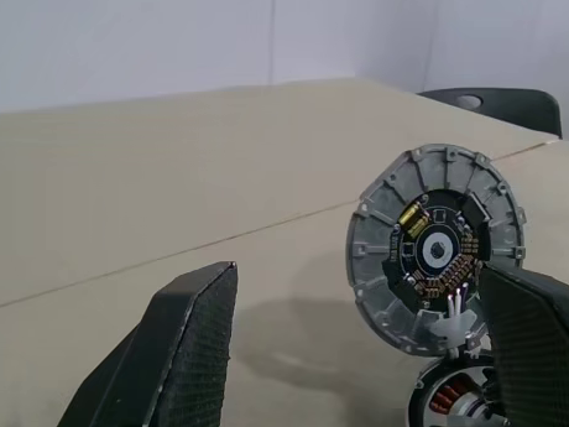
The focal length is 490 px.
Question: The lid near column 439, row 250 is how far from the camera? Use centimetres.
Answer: 18.6 cm

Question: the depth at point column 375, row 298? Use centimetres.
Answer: 18.3 cm

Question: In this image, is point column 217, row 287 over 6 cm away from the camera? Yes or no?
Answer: Yes

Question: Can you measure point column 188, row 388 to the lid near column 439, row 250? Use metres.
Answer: 0.138 m

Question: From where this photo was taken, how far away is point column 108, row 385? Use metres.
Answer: 0.064 m

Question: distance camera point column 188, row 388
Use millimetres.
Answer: 69 mm

